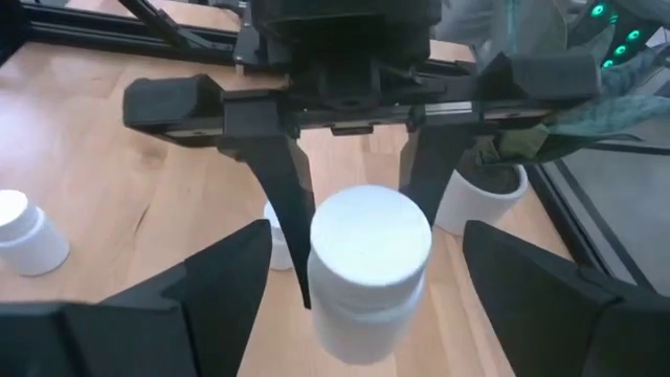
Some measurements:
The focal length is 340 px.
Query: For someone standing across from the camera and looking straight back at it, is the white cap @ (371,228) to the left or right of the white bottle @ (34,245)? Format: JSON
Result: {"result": "left"}
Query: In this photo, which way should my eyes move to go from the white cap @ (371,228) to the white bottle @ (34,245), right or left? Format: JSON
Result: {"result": "left"}
